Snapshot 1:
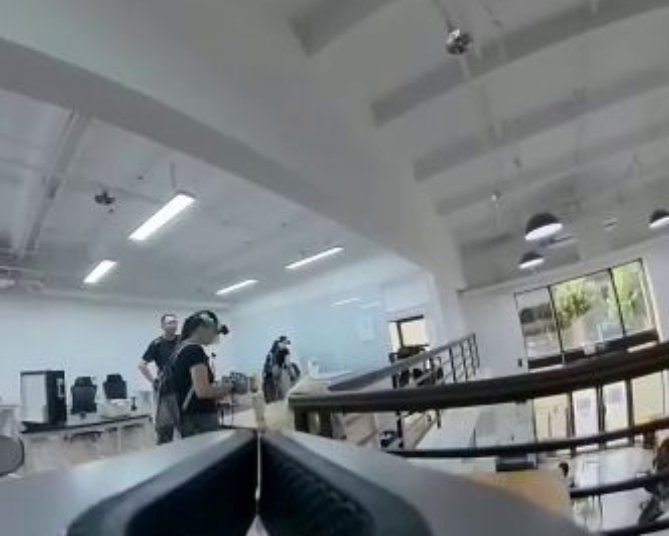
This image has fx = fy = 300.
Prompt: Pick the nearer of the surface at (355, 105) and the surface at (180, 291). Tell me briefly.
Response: The surface at (355, 105) is closer.

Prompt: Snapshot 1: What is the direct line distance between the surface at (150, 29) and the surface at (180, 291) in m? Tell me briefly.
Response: roughly 5.53 m

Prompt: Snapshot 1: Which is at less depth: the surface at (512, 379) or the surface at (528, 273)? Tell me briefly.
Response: Pretty sure it's the surface at (512, 379).

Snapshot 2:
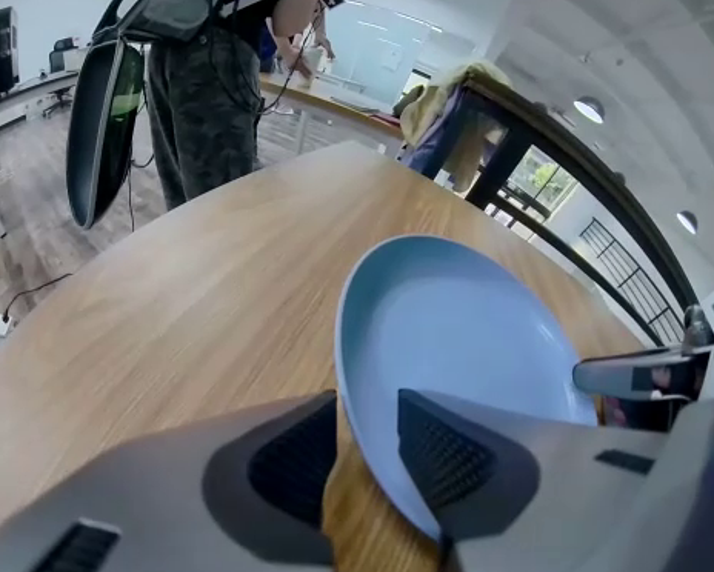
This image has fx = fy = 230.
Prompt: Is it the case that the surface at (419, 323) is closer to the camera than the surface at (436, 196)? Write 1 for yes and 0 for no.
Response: 1

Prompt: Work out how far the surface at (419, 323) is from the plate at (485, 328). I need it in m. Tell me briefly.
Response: It's about 0.07 m.

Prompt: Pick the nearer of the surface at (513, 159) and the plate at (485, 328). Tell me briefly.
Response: The plate at (485, 328) is closer to the camera.

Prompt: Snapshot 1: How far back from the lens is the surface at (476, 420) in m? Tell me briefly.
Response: Its depth is about 3.70 m.

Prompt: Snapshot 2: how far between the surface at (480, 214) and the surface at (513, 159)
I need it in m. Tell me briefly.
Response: About 0.19 m, straight-line.

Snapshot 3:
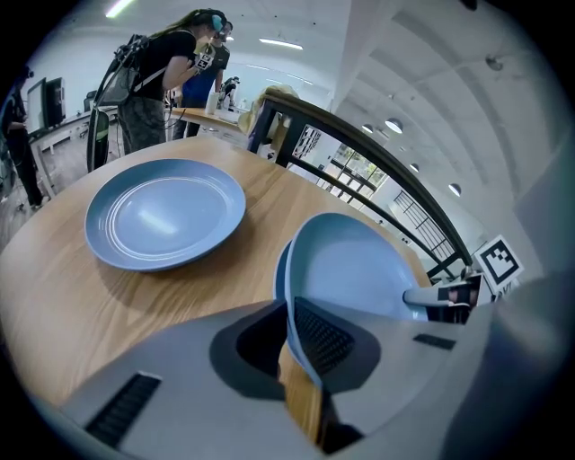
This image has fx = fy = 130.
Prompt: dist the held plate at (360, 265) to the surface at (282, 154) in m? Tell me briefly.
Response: 0.57 m

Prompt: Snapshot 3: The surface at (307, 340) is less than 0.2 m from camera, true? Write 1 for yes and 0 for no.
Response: 1

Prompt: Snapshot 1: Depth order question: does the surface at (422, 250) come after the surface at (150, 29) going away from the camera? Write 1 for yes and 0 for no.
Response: 1

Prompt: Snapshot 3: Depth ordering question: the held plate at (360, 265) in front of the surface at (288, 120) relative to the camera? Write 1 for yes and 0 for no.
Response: 1

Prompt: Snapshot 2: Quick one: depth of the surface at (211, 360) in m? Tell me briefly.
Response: 0.11 m.

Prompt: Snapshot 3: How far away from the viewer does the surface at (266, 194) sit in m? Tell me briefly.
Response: About 0.31 m.

